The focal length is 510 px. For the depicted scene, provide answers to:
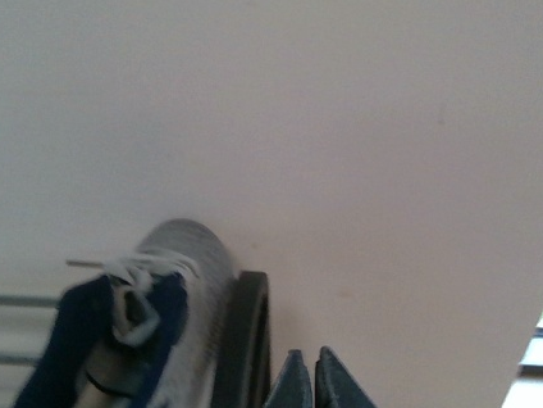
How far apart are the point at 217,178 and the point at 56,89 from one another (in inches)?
4.91

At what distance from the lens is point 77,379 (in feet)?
0.731

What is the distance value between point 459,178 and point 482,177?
0.054ft

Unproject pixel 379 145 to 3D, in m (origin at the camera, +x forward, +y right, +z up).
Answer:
(0.362, 0.076, 0.040)

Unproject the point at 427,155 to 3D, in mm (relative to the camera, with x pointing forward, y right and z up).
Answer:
(365, 110, 34)

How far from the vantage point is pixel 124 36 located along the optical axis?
13.11 inches

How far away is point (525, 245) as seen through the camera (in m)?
0.401

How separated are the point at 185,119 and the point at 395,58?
145 mm

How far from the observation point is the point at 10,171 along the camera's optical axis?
0.390m

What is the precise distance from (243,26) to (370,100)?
0.311 feet

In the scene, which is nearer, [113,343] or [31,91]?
[113,343]

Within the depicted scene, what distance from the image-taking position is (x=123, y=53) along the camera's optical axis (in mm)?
339

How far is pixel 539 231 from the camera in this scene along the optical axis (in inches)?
15.50

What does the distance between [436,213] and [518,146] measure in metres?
0.073

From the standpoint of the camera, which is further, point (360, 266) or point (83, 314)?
point (360, 266)

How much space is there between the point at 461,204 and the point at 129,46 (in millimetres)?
259

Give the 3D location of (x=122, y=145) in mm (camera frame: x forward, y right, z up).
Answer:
(373, -108, 42)

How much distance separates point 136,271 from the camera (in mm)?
272

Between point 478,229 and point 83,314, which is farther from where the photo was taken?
point 478,229

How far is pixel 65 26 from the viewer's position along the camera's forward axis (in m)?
0.332

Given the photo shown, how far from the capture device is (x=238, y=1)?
31.9 centimetres
